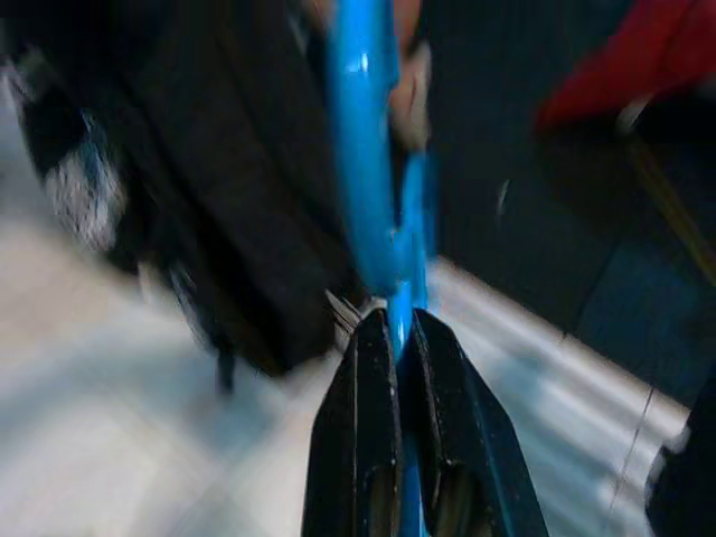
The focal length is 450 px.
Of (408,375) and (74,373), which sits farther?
(74,373)

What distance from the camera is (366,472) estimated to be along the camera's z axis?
63mm

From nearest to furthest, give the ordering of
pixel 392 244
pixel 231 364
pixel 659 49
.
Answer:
pixel 392 244
pixel 231 364
pixel 659 49

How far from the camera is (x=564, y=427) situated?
0.81 metres

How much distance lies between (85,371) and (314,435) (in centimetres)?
92.4

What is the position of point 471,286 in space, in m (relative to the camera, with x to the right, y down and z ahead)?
(0.242, 0.053, 0.956)

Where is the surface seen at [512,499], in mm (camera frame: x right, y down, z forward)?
(22, 33, 63)

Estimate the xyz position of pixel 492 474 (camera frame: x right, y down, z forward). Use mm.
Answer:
(19, 31, 64)

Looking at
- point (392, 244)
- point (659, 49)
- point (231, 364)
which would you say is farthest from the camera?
point (659, 49)

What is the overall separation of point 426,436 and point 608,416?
90.9cm

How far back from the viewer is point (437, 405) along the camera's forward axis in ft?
0.24

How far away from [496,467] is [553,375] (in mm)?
887

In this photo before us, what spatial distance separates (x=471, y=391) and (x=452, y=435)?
1.1cm

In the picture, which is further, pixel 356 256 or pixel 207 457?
pixel 207 457

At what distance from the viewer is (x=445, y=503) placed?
0.07 m

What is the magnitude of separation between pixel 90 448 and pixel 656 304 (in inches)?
44.32

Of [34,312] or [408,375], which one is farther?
[34,312]

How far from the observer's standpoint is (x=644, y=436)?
31.72 inches

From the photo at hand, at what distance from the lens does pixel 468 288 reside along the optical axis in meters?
0.95

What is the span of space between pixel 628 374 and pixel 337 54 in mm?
984

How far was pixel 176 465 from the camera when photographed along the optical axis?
760mm

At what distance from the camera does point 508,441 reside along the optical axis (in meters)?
0.07

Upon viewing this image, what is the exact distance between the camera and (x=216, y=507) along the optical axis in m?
0.72
